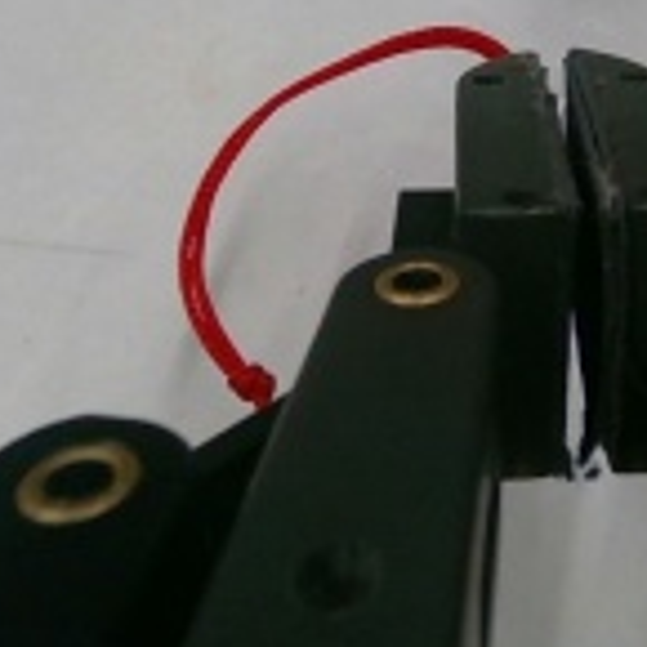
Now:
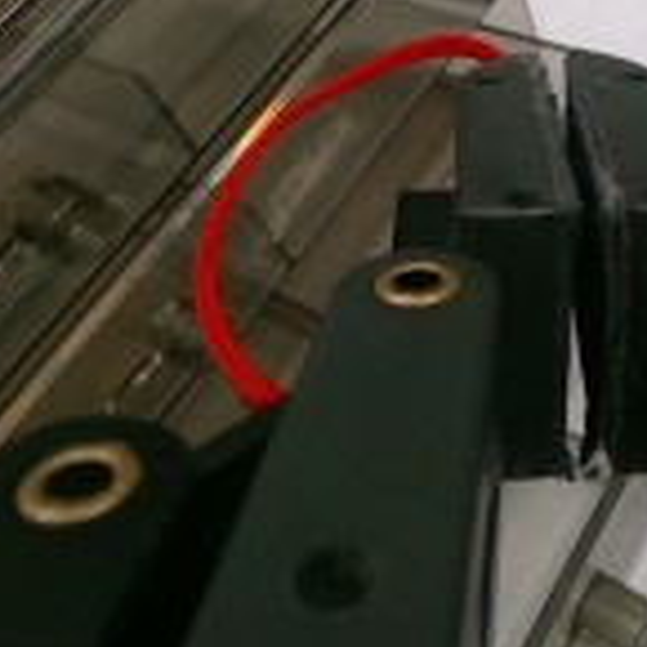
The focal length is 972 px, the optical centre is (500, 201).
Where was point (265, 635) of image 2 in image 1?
on the gripper
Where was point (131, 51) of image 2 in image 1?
out of view
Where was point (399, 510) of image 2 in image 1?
on the gripper
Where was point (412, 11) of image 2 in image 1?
out of view
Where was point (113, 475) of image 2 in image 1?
on the gripper
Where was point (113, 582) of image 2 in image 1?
on the gripper
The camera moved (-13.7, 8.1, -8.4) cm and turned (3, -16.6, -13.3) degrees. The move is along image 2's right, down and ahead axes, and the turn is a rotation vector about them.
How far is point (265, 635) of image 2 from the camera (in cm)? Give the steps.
Match in image 1: it moves with the camera, so can't triangulate
Estimated depth ≈ 4.7 cm
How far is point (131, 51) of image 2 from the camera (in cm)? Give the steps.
Match in image 1: out of view, so can't triangulate
Estimated depth ≈ 13.8 cm
